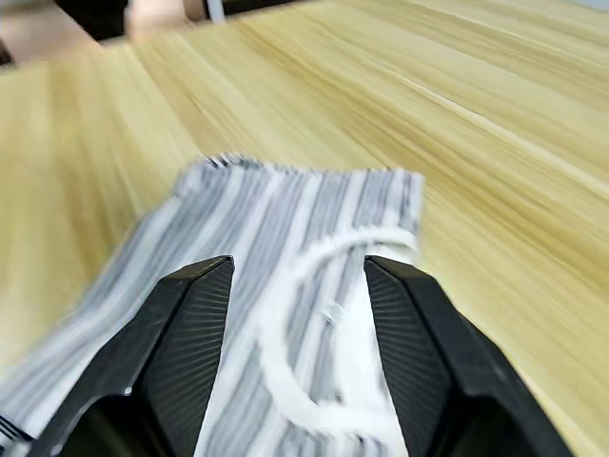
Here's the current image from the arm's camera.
How far is the shirt at column 285, row 229 from where the picture was taken?
[A] 8.7 cm [B] 41.6 cm [C] 14.6 cm [D] 24.7 cm
-> [D]
Could you estimate how far the spot at column 284, row 144 is from the camera?
[A] 32.8 cm [B] 63.6 cm [C] 123.0 cm [D] 17.0 cm
-> [A]
Now determine: the spot at column 293, row 429 or the spot at column 410, row 293, which is farther from the camera?
[A] the spot at column 293, row 429 [B] the spot at column 410, row 293
-> [A]
Is the spot at column 460, row 259 more in the foreground than the spot at column 88, row 158?
[A] No [B] Yes
-> [B]
Need depth of the spot at column 327, row 304 from the camera.
[A] 5.3 cm [B] 8.3 cm [C] 20.2 cm [D] 12.9 cm
-> [C]
How much distance separates the camera from the spot at column 221, row 168?
[A] 89.2 cm [B] 51.8 cm [C] 30.0 cm
-> [C]
So how far is the spot at column 460, row 259 from the shirt at column 285, row 229?
[A] 14.0 cm [B] 23.8 cm
-> [A]
